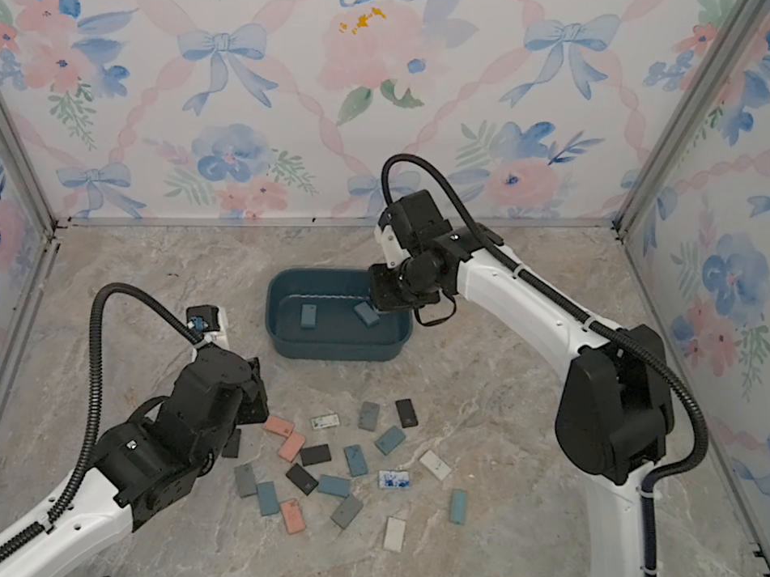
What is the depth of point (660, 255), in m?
1.172
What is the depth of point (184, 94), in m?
1.037
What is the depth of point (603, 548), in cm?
62.9
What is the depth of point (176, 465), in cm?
55.0
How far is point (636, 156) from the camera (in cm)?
113.9
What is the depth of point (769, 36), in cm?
88.6
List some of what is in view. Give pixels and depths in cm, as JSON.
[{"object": "black eraser", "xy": [405, 409], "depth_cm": 96.5}, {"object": "grey-green eraser bottom", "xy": [346, 511], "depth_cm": 86.3}, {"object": "teal plastic storage box", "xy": [313, 314], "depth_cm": 107.4}, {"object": "grey eraser", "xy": [368, 421], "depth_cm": 95.0}, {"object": "grey eraser", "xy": [245, 475], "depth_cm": 90.0}, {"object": "pink eraser", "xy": [291, 448], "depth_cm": 92.1}]
